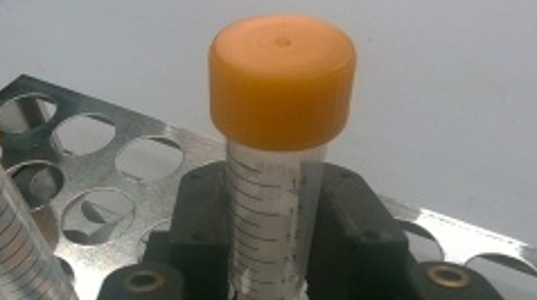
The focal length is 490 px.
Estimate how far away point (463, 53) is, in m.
0.29
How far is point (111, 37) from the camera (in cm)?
31.6
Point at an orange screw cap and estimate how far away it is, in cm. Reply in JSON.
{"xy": [280, 57], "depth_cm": 6.0}
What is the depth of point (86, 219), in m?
0.12
